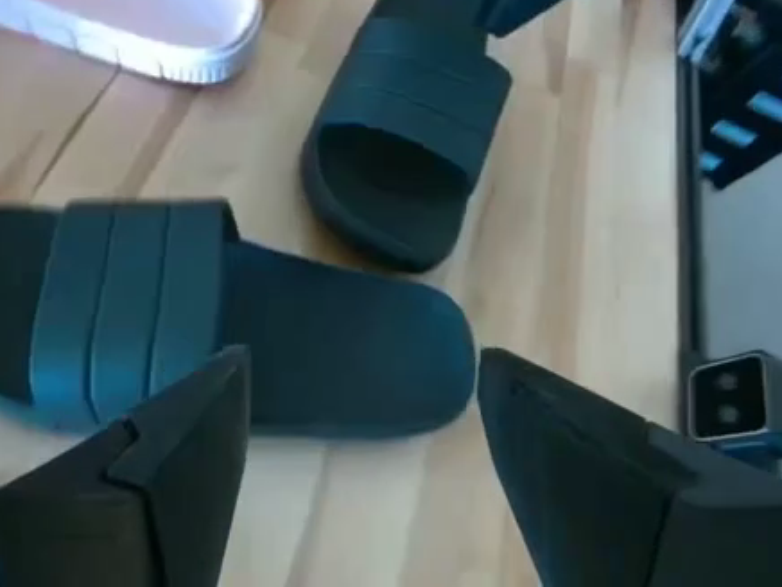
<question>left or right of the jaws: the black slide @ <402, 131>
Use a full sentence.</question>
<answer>Aligning the TCP with the black slide @ <402, 131> requires a shift to the right.</answer>
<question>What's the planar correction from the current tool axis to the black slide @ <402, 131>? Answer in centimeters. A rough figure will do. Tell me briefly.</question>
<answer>Move 3 cm right and 2 cm up.</answer>
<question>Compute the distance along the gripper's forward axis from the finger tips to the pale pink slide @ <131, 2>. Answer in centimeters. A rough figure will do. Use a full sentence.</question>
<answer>Looking down the gripper's axis, the fingertips are behind the pale pink slide @ <131, 2> by 25 cm.</answer>
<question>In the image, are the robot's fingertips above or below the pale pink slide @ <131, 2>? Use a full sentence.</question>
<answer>In the image, the robot's fingertips are below the pale pink slide @ <131, 2>.</answer>
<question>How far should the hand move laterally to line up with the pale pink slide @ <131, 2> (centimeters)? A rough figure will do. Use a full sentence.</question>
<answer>The TCP must translate sideways to align with the pale pink slide @ <131, 2>, by 11 cm left.</answer>
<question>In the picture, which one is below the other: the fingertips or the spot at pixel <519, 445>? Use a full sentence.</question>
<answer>The spot at pixel <519, 445> appears below the fingertips in the picture.</answer>
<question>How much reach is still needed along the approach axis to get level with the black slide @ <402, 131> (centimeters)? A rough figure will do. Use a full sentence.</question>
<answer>To be level with the black slide @ <402, 131>, the gripper must still advance 20 cm.</answer>
